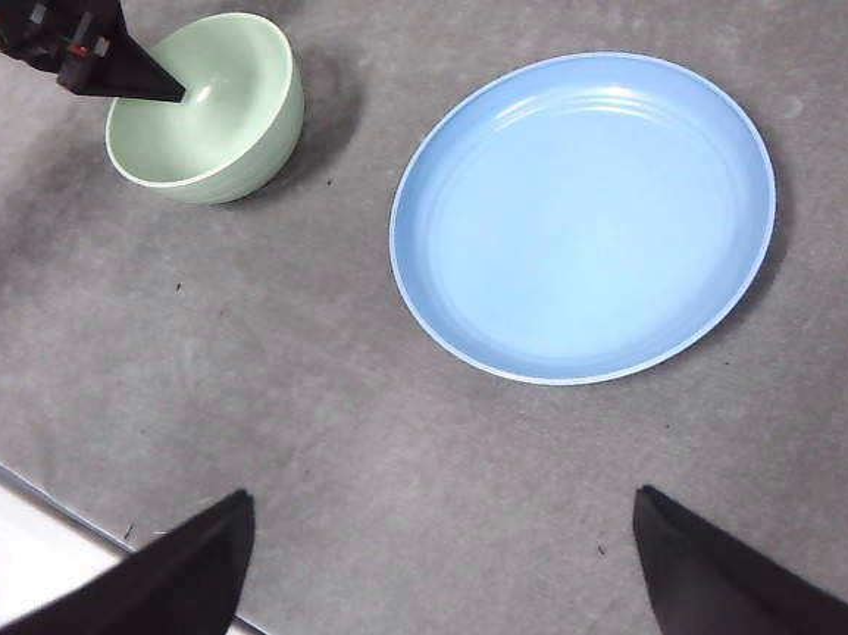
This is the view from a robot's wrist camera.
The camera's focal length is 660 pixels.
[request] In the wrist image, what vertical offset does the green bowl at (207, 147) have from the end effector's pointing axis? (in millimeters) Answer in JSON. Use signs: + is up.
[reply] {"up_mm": 36}
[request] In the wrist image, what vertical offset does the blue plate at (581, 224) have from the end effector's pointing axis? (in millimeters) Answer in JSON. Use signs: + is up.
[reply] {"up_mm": 4}
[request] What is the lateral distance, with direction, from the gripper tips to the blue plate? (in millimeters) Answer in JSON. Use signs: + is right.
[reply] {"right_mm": 77}
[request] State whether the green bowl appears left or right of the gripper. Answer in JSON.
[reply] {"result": "left"}
